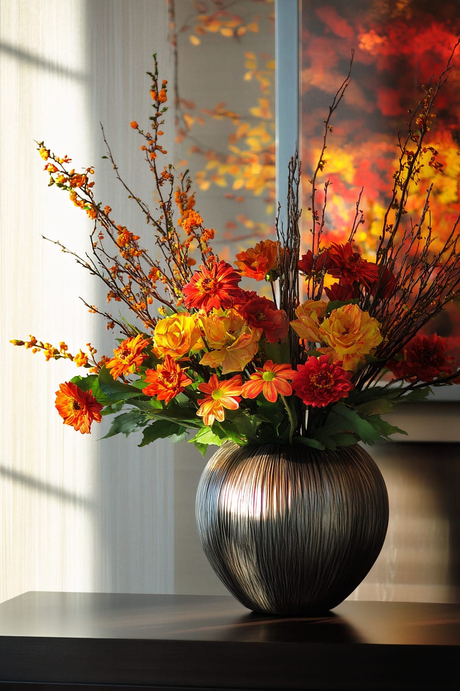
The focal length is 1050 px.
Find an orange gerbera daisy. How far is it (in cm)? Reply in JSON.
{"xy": [212, 287], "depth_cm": 137.9}
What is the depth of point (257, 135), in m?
1.908
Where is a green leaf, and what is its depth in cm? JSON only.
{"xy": [160, 431], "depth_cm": 148.3}
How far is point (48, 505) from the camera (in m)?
1.955
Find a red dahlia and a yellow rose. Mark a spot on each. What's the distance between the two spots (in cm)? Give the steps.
Red dahlia: at (423, 359), depth ≈ 154.1 cm
Yellow rose: at (350, 334), depth ≈ 136.5 cm
Difference in the image plane ≈ 13.2 cm
Depth difference = 154.1 - 136.5 = 17.6 cm
Total distance = √(difference in the image plane² + depth difference²) = √(13.2² + 17.6²) = 22.0 cm
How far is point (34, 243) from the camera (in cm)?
197.8
